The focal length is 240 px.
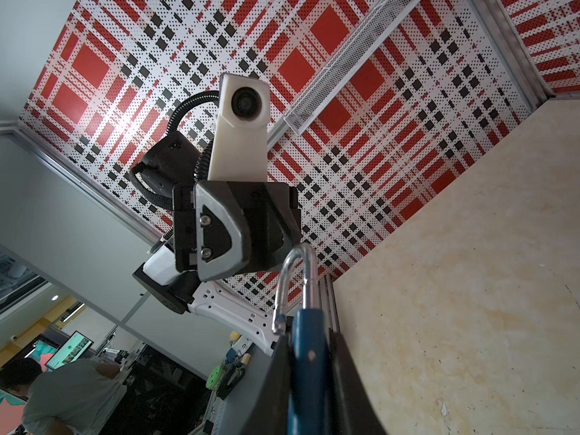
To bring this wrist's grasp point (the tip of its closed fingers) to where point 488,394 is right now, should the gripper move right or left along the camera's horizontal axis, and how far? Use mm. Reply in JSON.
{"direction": "right", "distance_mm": 255}

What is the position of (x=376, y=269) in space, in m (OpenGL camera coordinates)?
(0.236, -0.129, -0.644)

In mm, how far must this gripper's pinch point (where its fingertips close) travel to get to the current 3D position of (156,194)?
232

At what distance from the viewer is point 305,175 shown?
0.713 metres

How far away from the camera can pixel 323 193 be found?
72.9 cm

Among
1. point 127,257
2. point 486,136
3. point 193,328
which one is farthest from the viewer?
point 193,328

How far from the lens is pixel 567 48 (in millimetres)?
464

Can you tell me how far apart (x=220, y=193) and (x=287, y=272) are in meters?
0.067

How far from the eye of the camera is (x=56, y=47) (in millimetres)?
632

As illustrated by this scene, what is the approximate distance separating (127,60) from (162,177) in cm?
58.0

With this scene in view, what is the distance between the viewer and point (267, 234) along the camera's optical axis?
0.603 ft

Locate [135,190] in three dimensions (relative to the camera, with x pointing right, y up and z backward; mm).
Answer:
(-460, 77, -761)

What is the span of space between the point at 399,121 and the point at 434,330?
49.0 cm

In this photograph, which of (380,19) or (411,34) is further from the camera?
(411,34)

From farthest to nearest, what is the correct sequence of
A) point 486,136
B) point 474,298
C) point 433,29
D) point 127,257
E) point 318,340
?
point 127,257, point 486,136, point 433,29, point 474,298, point 318,340

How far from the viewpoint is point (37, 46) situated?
2.080 ft

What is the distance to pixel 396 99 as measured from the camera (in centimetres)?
62.4

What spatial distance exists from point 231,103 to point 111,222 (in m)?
0.820

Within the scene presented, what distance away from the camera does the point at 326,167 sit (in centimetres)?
70.1

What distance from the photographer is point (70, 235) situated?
2.731ft

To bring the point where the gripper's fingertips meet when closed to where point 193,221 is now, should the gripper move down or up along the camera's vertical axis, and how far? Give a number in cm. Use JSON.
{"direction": "up", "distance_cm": 4.6}

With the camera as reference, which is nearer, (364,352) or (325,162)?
(364,352)

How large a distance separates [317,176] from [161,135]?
1.468ft

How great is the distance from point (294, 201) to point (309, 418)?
0.169 m

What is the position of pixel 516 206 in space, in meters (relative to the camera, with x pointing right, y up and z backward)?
(0.433, 0.019, -0.438)

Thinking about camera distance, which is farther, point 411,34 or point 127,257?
point 127,257

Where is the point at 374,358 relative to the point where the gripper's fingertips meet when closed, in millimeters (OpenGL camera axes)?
(163, -212, -381)
